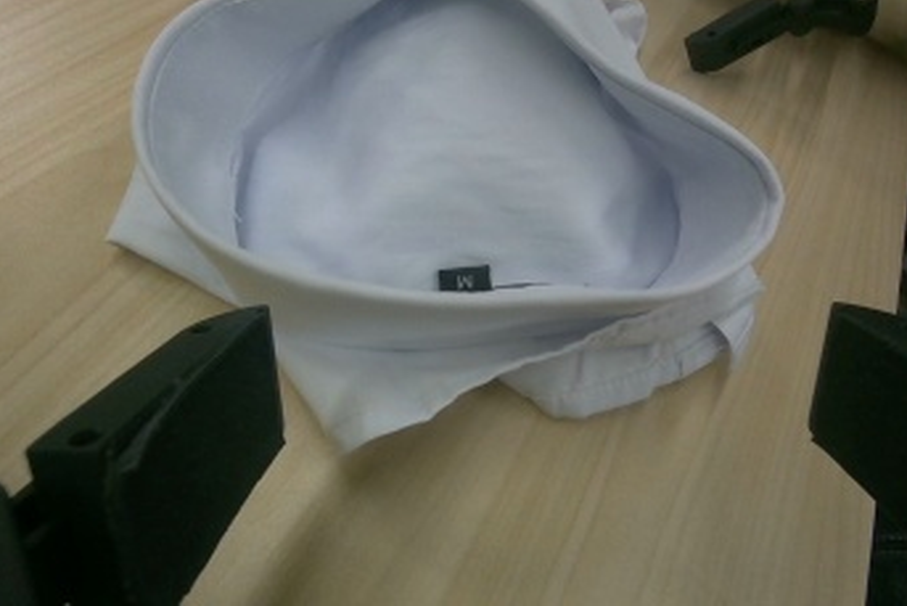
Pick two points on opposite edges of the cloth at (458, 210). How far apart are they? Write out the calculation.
Physical size ≈ 17.3 cm
Edges: (120, 210), (778, 210)
Size in the image = 778 - 120 = 658 px
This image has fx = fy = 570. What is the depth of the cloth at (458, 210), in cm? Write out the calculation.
Distance = focal length * physical size / size in the image = 570 * 17.3 / 658 = 15.0 cm
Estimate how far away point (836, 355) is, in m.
0.087
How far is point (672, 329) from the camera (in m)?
0.157
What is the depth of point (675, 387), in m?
0.182
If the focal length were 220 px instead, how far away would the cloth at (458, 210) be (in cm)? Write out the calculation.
Distance = focal length * physical size / size in the image = 220 * 17.3 / 658 = 5.8 cm
